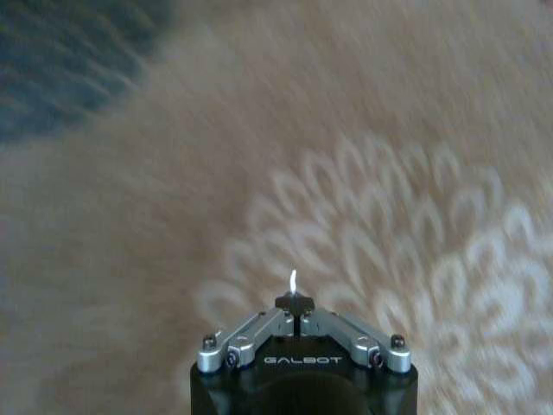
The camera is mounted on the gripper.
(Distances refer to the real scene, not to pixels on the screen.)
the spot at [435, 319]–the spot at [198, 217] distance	26.8 cm
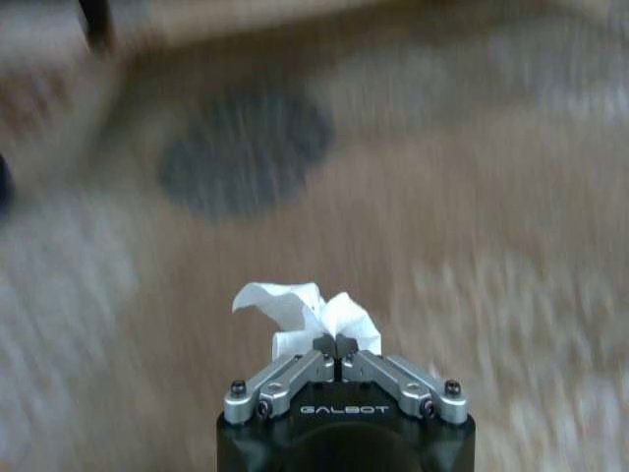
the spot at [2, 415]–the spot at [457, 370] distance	49.4 cm
